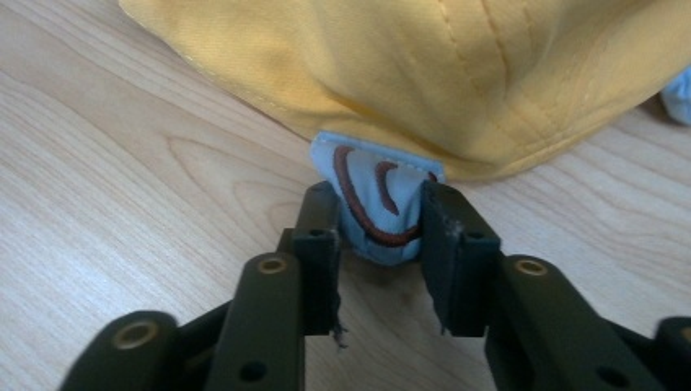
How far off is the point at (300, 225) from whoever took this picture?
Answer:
Somewhere near 7.7 cm.
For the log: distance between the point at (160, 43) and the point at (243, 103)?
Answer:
Close to 4.6 cm.
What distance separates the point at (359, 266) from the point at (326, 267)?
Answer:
Somewhere around 3.9 cm.
